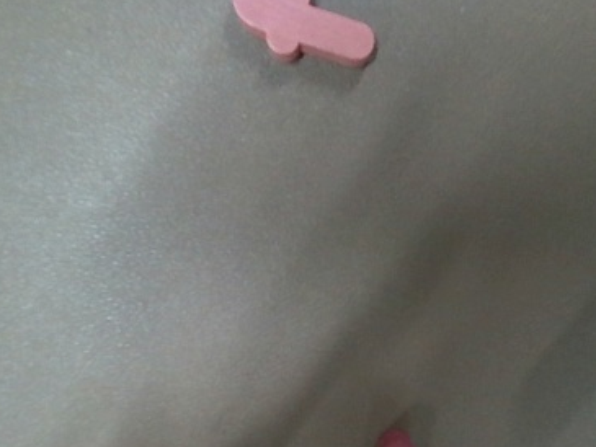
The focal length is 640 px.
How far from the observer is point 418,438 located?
6.25 inches

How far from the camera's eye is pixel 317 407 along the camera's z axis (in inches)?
6.21

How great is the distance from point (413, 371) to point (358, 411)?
18 millimetres

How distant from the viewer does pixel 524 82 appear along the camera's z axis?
154mm

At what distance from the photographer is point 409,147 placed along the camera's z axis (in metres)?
0.154

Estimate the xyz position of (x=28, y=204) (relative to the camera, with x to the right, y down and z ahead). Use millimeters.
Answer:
(-62, -4, 154)

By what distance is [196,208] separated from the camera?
0.155 m

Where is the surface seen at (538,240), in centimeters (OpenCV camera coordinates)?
(6.1, 0.4, 15.6)

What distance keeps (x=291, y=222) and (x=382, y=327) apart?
0.035m

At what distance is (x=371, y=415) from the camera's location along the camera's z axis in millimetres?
158

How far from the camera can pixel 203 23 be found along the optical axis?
152 millimetres

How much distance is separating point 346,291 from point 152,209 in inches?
1.98

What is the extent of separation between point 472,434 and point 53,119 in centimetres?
12.8

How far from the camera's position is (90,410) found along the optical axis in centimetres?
15.7

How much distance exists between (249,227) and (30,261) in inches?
2.03

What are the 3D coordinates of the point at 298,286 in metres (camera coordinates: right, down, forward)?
(0.000, 0.016, 0.156)

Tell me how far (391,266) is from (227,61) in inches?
2.44

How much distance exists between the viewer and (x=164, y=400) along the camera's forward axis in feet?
0.515
